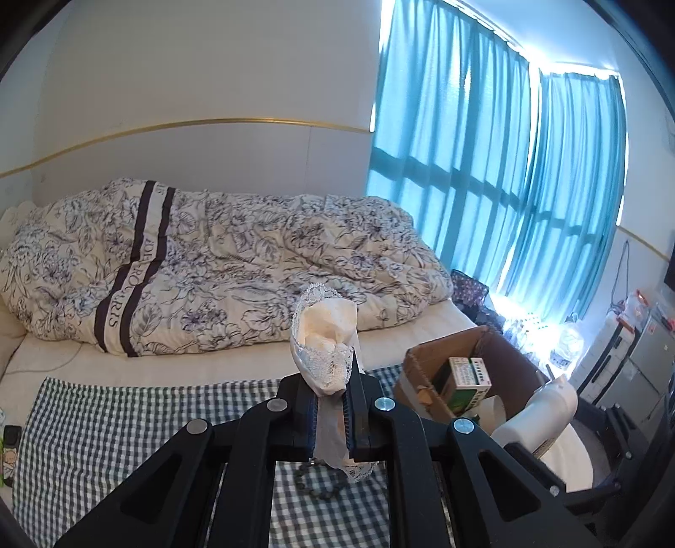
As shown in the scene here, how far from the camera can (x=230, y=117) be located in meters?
0.956

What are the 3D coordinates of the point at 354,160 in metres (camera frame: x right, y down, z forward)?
(0.143, -0.671, 1.234)

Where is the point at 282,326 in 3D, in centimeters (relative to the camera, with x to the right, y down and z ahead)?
(-10.2, 8.3, 58.6)

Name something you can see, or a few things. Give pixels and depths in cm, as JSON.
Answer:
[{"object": "checked cloth", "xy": [127, 426], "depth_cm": 33.0}, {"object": "green carton", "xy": [466, 382], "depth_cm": 40.0}]

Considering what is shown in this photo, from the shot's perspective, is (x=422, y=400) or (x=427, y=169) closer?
(x=422, y=400)

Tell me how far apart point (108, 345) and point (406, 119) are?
5.582 feet

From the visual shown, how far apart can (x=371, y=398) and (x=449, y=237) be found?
1.942 metres

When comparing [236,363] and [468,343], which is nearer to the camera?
[468,343]

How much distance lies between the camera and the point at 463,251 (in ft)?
6.232

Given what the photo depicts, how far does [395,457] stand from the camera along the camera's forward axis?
5.6 cm

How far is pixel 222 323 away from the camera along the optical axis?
21.84 inches

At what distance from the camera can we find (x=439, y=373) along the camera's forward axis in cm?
48.1

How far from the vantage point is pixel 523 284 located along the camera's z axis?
1902 mm

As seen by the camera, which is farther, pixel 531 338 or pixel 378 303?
pixel 531 338

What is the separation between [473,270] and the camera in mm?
2035

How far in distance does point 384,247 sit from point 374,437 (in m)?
0.789

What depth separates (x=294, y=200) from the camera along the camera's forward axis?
0.912m

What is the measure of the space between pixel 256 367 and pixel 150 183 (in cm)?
80.3
